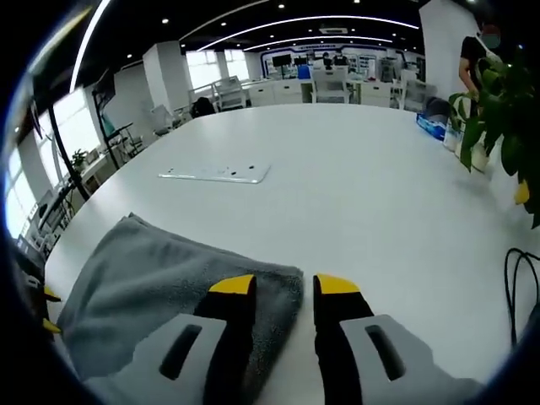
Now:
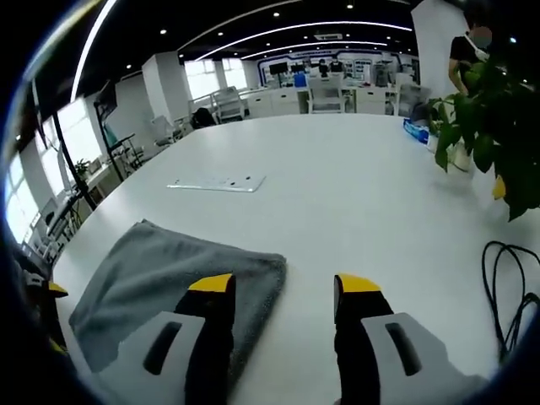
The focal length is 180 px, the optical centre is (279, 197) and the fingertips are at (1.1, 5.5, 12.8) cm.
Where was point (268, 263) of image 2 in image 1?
[281, 279]
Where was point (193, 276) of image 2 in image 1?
[181, 290]
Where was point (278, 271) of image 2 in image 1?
[293, 290]
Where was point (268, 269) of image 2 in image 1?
[281, 286]
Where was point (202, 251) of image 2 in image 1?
[195, 256]
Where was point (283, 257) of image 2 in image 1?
[300, 271]
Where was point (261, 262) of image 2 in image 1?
[272, 277]
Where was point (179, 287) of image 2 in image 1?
[164, 302]
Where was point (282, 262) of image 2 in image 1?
[299, 278]
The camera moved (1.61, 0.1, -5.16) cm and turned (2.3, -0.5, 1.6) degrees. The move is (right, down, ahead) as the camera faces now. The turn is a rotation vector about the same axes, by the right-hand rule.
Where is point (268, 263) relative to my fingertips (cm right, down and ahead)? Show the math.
Match in image 1: (281, 279)
Lens distortion: small
With the camera's turn undone = (281, 279) rotated by (-2.3, 0.5, -1.6) degrees = (285, 288)
Shift in y = 288 - 263 = 25 px
Pixels from centre = 288 - 197 = 91 px
Depth = (focal length · move down - pixels from centre · move ahead) / shift = (180 · 0.1 - 91 · (-5.16)) / 25 = (18 - (-469.56)) / 25 = 487.56 / 25 = 19.5 cm
Right of the camera ≈ -1.3 cm
Down from the camera ≈ 7.6 cm
From the fingertips = (right, down, depth) - fingertips = (-1.3, 7.6, 19.5) - (1.1, 5.5, 12.8) = (-2.4, 2.1, 6.7) cm
Is that point where the fingertips would close? no
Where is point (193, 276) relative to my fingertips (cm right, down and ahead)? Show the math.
Match in image 1: (181, 290)
Lens distortion: too large to triangulate
Depth by eye ≈ 18.7 cm
Right of the camera ≈ -10.6 cm
Down from the camera ≈ 9.8 cm
From the fingertips = (right, down, depth) - fingertips = (-10.6, 9.8, 18.7) - (1.1, 5.5, 12.8) = (-11.7, 4.3, 5.9) cm
Is that point where the fingertips would close? no
